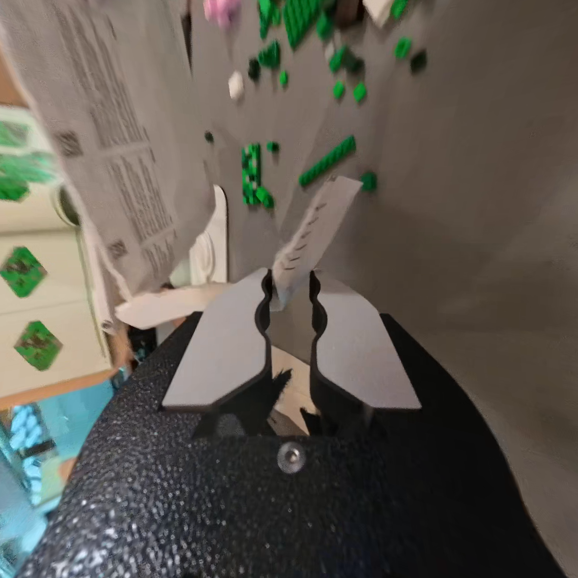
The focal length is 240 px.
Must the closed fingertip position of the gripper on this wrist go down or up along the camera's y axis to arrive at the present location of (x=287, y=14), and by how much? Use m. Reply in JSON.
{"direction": "up", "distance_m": 0.229}

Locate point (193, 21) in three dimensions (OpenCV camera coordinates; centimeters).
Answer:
(-13.7, -38.4, 34.8)

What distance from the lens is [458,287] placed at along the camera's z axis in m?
0.149

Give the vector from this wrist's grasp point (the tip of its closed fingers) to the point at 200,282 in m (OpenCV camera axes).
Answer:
(-0.175, -0.004, 0.334)

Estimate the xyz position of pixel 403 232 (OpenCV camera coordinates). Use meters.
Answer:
(0.080, -0.040, 0.170)

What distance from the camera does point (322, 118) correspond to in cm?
20.7

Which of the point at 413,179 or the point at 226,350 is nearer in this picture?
the point at 226,350

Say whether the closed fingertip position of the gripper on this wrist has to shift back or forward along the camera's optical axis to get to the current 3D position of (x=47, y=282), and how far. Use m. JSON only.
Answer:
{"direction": "forward", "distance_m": 0.160}

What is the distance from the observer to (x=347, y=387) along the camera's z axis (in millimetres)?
67

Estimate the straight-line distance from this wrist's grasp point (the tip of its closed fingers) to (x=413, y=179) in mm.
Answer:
103

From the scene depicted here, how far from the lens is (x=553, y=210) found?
11.5 centimetres

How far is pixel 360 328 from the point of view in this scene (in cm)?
8.7

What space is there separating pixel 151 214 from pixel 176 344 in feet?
0.383

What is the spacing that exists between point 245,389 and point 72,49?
14.9cm

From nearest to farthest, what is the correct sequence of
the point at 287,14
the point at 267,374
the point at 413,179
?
the point at 267,374, the point at 413,179, the point at 287,14

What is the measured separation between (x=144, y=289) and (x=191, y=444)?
152 mm

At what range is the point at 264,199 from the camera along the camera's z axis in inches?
10.88

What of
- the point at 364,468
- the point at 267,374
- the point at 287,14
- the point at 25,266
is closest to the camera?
the point at 364,468

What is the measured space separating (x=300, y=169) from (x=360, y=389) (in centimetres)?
22.1

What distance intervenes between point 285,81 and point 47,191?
0.916 feet

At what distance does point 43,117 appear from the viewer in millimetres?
94

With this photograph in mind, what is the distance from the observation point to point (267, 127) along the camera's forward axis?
0.262 metres

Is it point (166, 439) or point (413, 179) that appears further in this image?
point (413, 179)

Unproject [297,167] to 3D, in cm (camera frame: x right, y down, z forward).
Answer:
(0.9, -11.9, 23.8)

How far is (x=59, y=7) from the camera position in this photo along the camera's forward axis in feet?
0.303

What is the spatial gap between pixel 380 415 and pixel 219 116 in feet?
1.318

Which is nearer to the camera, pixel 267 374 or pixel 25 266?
pixel 267 374
